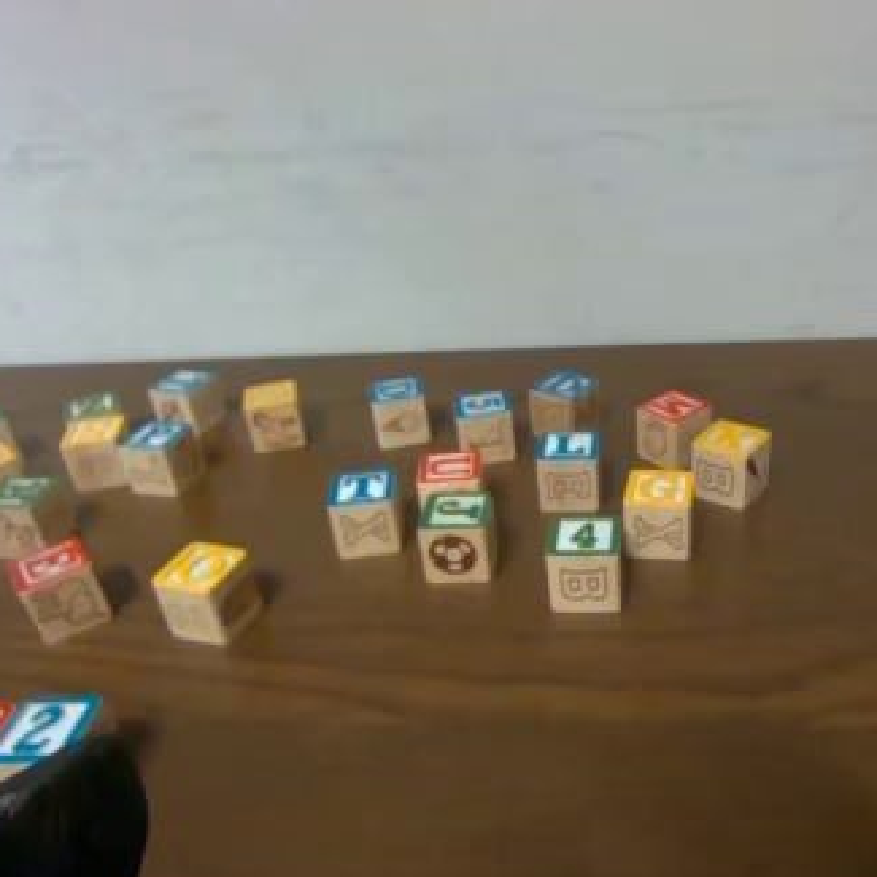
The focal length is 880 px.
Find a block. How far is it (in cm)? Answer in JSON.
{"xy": [203, 584], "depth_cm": 36.0}
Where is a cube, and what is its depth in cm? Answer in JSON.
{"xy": [729, 449], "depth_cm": 42.6}
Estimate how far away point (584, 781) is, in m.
0.301
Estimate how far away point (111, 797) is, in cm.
8.7
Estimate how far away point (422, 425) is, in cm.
50.7
